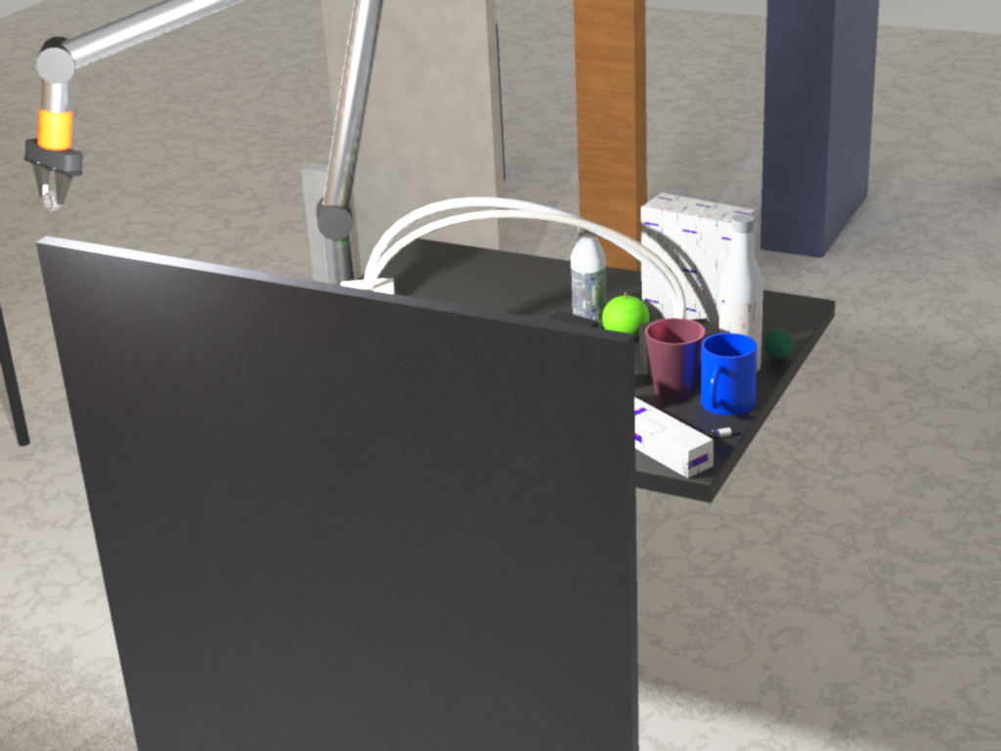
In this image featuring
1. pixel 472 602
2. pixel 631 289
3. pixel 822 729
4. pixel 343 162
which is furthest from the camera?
pixel 822 729

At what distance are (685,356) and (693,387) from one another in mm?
64

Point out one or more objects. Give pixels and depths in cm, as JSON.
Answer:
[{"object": "ball", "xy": [778, 343], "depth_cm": 232.5}, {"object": "bottle", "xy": [742, 286], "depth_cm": 224.7}]

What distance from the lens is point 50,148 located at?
2275 mm

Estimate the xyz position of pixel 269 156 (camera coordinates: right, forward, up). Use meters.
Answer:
(-0.788, 5.495, 0.745)

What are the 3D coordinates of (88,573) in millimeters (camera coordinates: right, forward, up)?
(-852, 3334, -409)

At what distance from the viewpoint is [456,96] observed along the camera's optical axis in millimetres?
4059

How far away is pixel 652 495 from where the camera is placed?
3491 millimetres

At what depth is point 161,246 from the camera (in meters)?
4.846

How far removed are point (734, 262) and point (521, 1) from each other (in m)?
5.076

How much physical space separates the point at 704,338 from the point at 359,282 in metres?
0.500

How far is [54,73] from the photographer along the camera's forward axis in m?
2.235

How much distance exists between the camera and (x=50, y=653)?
10.170 ft

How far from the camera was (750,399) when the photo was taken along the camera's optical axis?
2214mm

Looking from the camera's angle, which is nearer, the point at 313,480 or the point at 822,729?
the point at 313,480

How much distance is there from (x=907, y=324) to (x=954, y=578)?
3.695ft

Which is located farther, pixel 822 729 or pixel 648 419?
pixel 822 729

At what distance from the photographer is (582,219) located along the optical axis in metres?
2.285
